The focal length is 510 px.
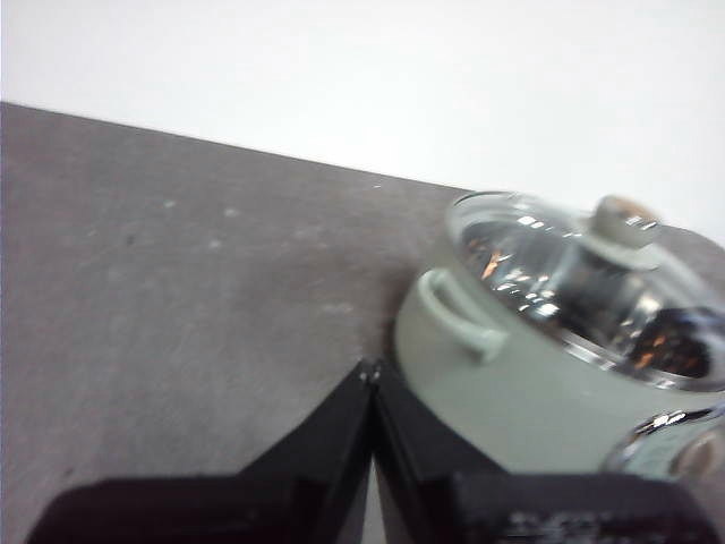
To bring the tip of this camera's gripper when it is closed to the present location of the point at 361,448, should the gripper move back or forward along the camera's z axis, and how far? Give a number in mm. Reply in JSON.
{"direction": "back", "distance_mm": 24}

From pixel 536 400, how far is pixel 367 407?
24.3cm

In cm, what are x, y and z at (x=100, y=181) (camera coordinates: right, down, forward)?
(-29.6, -10.0, 56.6)

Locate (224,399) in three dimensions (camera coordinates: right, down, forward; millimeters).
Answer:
(-105, 91, 371)

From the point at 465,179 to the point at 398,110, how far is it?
18.2cm

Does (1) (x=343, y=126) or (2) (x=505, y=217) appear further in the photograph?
(1) (x=343, y=126)

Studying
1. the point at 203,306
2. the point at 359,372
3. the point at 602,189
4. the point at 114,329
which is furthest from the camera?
the point at 602,189

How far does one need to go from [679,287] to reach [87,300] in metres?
0.492

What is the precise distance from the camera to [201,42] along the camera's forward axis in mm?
670

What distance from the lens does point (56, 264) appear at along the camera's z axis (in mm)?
437

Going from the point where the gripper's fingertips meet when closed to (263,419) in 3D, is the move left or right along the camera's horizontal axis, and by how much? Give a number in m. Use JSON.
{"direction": "left", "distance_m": 0.076}

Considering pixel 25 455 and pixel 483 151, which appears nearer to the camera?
pixel 25 455

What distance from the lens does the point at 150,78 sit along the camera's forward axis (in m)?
0.682

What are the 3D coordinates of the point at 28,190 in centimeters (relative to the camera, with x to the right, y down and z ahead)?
(-33.9, -8.1, 51.3)

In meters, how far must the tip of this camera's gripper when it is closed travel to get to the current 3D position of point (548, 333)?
0.206

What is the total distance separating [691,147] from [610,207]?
741 millimetres

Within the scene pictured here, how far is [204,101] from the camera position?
28.16 inches

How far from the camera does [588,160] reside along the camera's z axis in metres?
0.919

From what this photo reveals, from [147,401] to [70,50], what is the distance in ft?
1.696

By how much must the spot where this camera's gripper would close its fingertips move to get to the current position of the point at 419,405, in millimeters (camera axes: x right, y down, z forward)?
(10, -1, -32)

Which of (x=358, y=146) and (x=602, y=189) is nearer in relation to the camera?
(x=358, y=146)

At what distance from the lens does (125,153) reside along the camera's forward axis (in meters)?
0.639

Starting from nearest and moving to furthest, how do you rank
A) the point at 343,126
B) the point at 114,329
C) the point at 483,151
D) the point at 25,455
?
the point at 25,455 < the point at 114,329 < the point at 343,126 < the point at 483,151

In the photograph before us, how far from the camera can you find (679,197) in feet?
3.340

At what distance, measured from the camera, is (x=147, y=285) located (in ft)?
1.470

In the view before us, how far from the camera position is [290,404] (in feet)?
1.263

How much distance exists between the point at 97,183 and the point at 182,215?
100 mm
